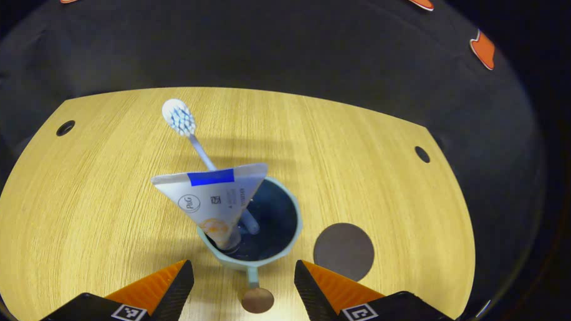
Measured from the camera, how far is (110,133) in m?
0.256

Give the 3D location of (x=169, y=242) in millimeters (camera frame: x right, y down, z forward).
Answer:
(-126, 104, 176)

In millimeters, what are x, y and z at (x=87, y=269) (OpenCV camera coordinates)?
(-230, 148, 111)

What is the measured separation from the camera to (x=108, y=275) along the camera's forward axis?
12.1 centimetres

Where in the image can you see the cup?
(292, 234)

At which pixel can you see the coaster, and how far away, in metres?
(343, 251), 0.219 metres

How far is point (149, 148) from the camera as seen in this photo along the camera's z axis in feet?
0.840

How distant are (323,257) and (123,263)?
0.783 ft

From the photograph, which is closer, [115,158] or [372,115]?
[115,158]

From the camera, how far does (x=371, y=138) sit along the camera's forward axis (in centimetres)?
39.4

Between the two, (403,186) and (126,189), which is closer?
(126,189)

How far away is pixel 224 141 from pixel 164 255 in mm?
207

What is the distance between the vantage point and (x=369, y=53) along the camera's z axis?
327 millimetres

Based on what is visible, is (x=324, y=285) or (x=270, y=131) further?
(x=270, y=131)

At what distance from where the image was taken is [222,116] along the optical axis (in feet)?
1.103

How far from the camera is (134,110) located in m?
0.309

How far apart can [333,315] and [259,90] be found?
1.426 feet

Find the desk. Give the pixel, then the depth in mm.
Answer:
(91, 212), 161 mm

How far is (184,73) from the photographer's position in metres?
0.352

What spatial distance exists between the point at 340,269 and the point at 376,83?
426 millimetres
